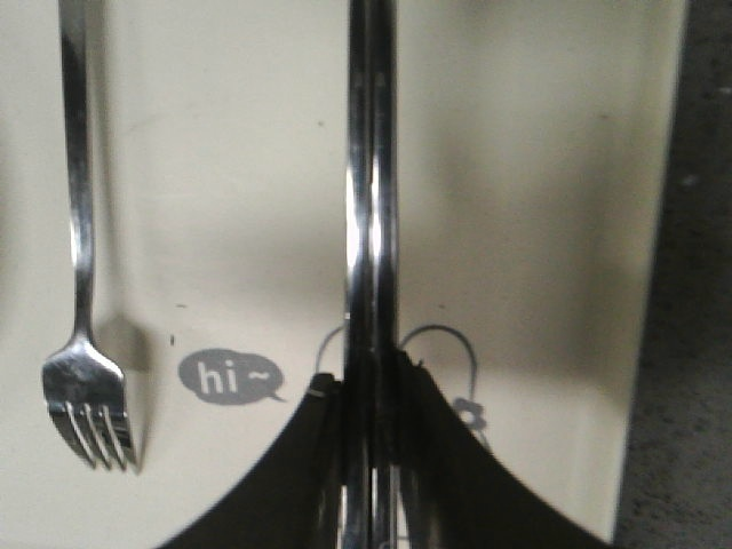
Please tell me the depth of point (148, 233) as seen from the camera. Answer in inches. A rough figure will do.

~6 inches

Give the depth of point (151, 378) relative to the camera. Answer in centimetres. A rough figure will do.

~17 centimetres

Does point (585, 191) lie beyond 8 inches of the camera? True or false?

false

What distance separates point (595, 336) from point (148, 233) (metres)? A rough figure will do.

~0.13 metres

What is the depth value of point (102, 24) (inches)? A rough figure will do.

~6 inches

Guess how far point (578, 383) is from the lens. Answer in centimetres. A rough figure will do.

~16 centimetres

